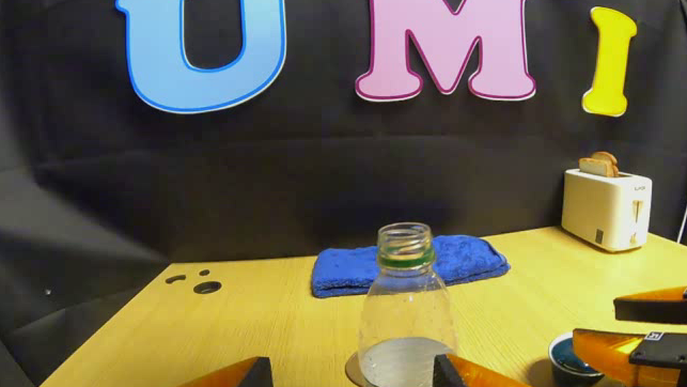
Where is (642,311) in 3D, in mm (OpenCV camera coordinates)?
(257, 113, 195)

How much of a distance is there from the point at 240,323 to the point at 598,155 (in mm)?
832

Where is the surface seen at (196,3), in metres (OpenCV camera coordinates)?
(-0.253, -0.365, 0.462)

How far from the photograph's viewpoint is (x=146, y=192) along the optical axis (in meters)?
0.574

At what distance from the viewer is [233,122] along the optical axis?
21.51 inches

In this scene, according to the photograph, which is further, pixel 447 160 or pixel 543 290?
pixel 447 160

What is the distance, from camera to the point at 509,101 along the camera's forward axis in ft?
1.955

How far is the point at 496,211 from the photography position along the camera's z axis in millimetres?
696

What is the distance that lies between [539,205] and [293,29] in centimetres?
66.4

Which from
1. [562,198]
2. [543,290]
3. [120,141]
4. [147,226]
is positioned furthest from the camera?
[562,198]

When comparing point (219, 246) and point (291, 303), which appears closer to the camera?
point (291, 303)

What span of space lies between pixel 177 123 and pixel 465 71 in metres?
0.512

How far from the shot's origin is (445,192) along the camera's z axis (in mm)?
659

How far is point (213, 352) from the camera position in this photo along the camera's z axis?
1.257ft

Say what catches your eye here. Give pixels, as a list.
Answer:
- standing water bottle (403, 354)

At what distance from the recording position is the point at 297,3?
0.490 meters

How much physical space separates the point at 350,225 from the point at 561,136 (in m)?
0.512

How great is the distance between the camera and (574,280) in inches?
18.60
